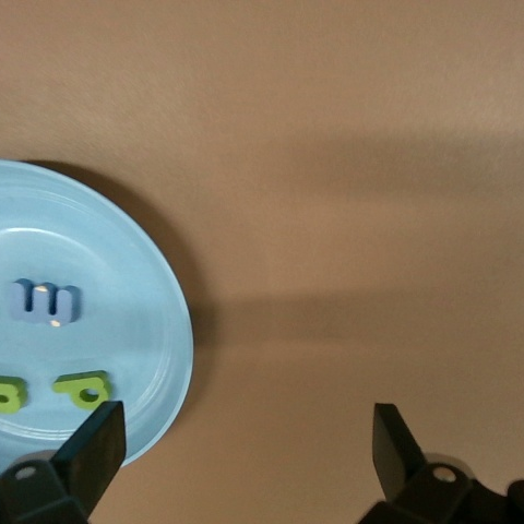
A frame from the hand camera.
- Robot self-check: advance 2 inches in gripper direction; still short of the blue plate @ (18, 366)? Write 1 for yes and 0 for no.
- 1
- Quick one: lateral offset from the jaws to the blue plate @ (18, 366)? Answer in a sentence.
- The lateral shift required before the jaws line up with the blue plate @ (18, 366) is 6.0 inches to the left.
